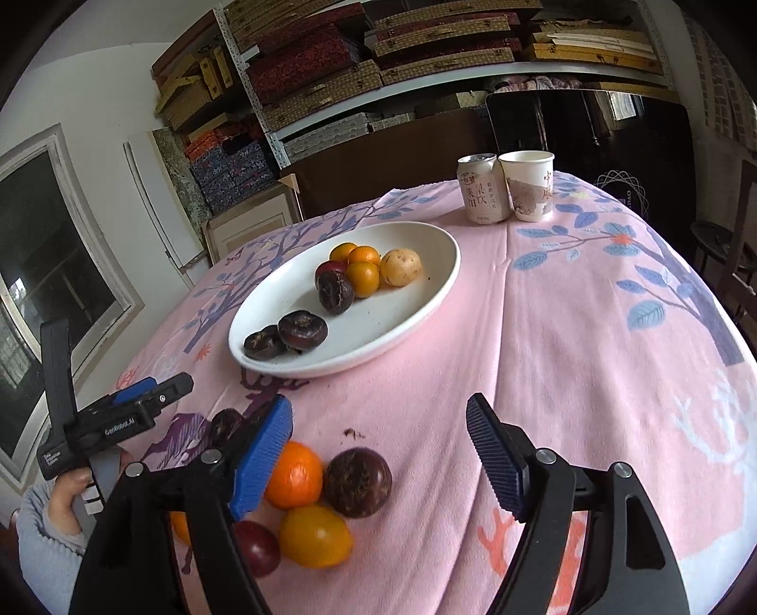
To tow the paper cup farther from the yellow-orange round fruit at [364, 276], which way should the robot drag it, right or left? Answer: right
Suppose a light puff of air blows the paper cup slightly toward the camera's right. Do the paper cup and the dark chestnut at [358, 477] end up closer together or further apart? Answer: further apart
